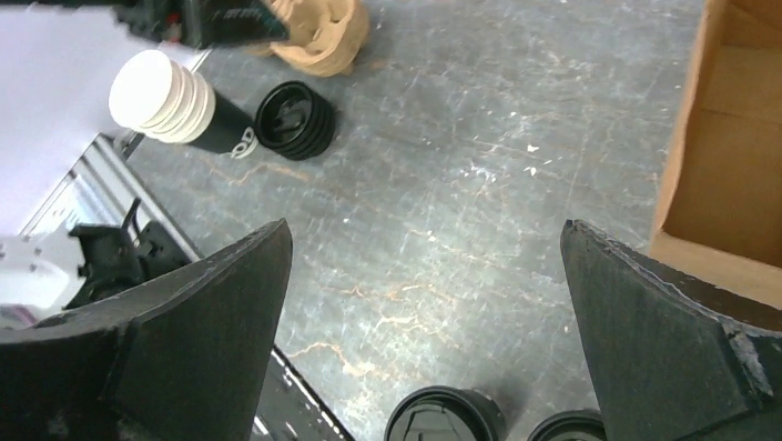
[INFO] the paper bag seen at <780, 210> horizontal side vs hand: right
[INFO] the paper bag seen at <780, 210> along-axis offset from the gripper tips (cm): 15.9
